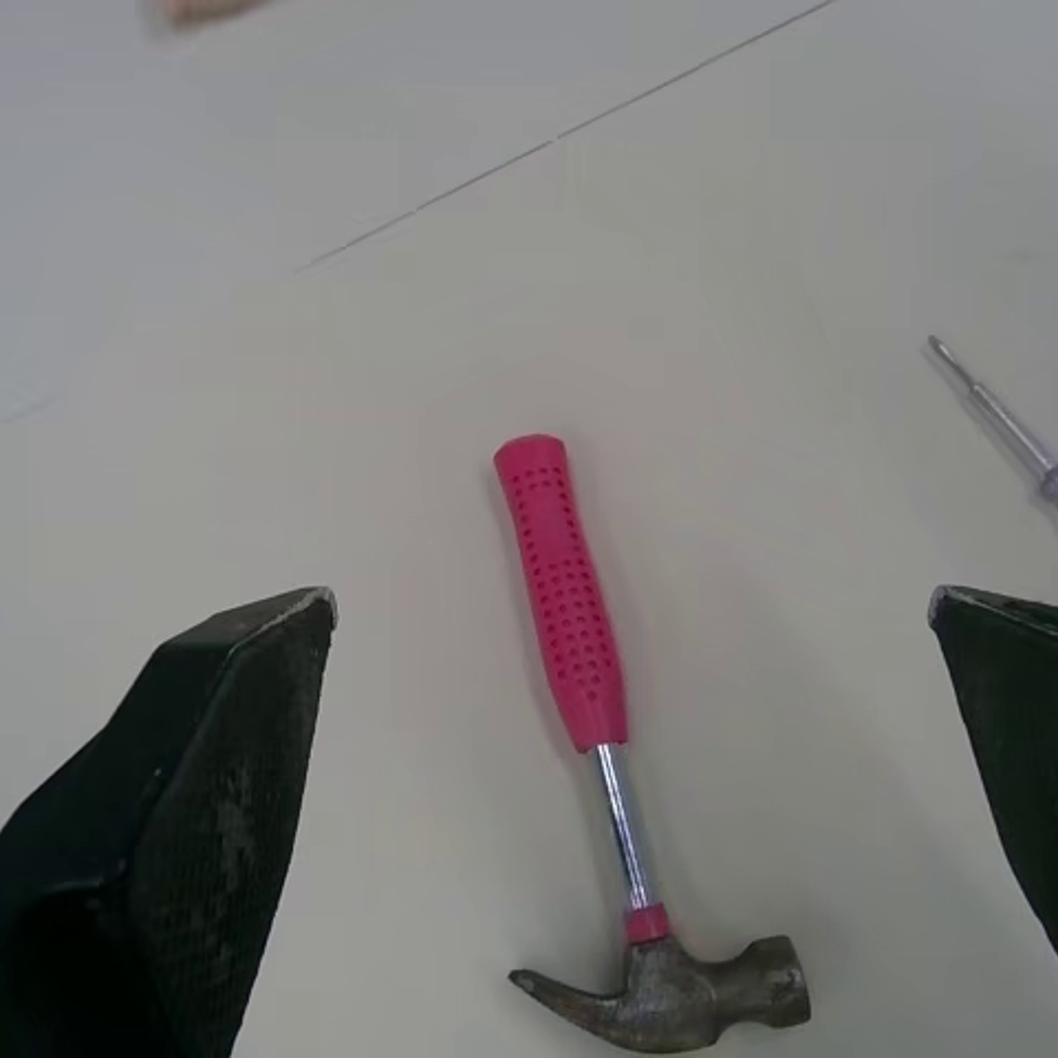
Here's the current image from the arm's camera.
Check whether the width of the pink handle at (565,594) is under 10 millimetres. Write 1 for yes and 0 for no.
0

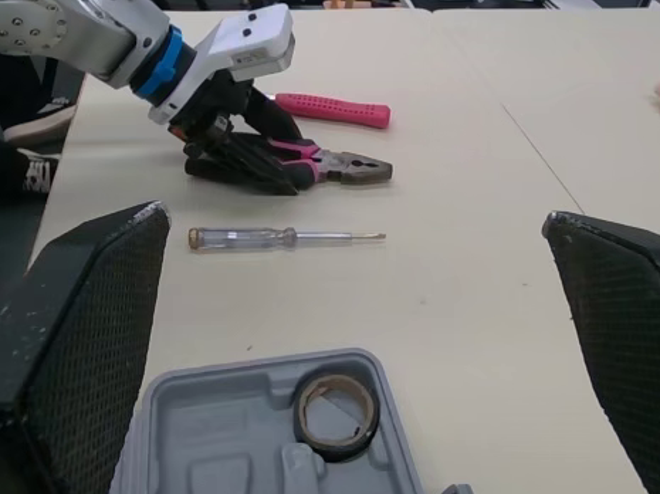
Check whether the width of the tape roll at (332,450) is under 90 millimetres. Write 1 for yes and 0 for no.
1

